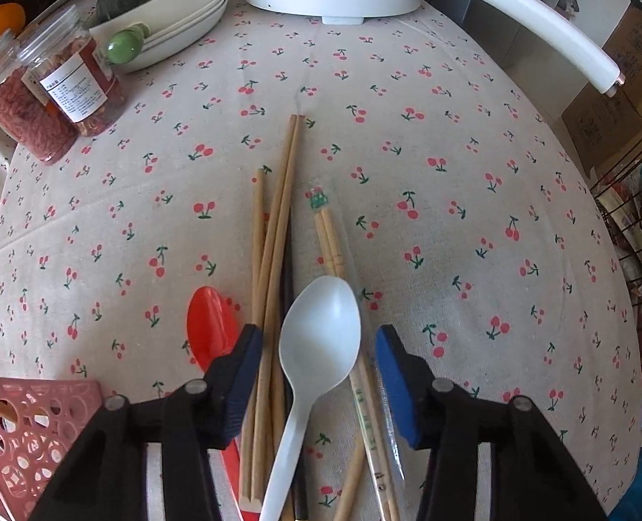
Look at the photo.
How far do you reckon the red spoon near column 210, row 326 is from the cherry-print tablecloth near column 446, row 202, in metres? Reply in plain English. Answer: Straight-line distance, the red spoon near column 210, row 326 to the cherry-print tablecloth near column 446, row 202: 0.151 metres.
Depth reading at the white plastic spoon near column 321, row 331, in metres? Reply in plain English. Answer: The white plastic spoon near column 321, row 331 lies at roughly 0.122 metres from the camera.
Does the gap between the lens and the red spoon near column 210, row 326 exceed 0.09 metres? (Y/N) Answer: Y
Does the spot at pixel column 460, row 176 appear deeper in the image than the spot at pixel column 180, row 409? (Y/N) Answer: Y
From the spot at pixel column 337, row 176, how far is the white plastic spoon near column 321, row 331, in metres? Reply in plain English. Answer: The 3D distance between the spot at pixel column 337, row 176 and the white plastic spoon near column 321, row 331 comes to 0.091 metres.
